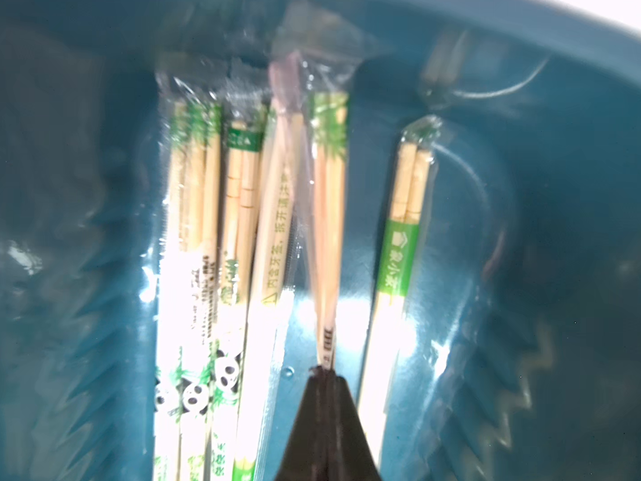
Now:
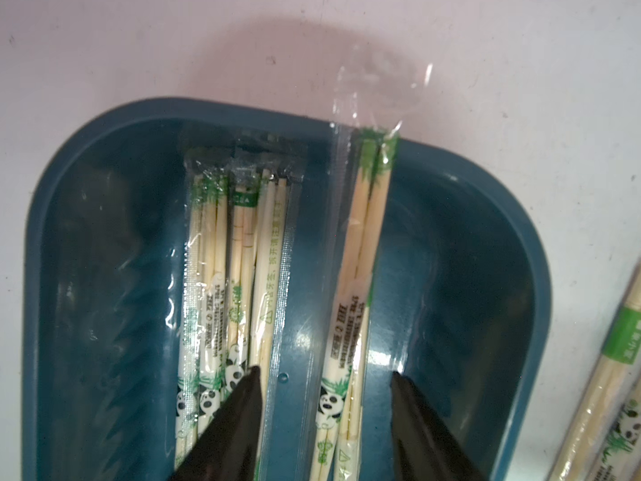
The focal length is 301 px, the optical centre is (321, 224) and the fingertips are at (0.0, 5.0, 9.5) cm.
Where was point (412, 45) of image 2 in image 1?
out of view
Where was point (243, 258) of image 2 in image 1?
[241, 222]
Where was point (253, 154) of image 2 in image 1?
[258, 72]
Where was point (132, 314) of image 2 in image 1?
[98, 285]
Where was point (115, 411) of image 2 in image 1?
[82, 399]
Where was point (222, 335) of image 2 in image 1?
[212, 319]
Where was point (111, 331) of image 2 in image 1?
[71, 303]
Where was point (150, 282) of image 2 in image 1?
[118, 246]
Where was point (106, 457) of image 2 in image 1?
[75, 449]
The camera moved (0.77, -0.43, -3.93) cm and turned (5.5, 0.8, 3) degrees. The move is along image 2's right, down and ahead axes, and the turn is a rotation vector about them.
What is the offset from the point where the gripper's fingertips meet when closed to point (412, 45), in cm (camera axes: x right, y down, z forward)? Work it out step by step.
Same point in image 1: out of view, so can't triangulate
Estimated depth ≈ 13.7 cm
Right of the camera ≈ 4.1 cm
Down from the camera ≈ -7.6 cm
From the fingertips = (right, down, depth) - fingertips = (4.1, -7.6, 13.7) - (0.0, 5.0, 9.5) = (4.1, -12.6, 4.2) cm
Between the fingers? no
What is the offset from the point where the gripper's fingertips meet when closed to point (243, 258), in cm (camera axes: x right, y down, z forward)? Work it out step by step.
Same point in image 1: (241, 222)
Lens distortion: small
Corrected for the turn = (241, 222) rotated by (-5.5, -0.8, -3) degrees = (237, 255)
Shift in x = 237 - 243 = -6 px, too small to triangulate
Estimated depth ≈ 14.5 cm
Right of the camera = (x - centre x) * depth / focal length = (243 - 321) * 14.5 / 301 = -3.8 cm
Down from the camera = (y - centre y) * depth / focal length = (258 - 224) * 14.5 / 301 = 1.6 cm
From the fingertips = (right, down, depth) - fingertips = (-3.8, 1.6, 14.5) - (0.0, 5.0, 9.5) = (-3.8, -3.4, 5.0) cm
Between the fingers? no
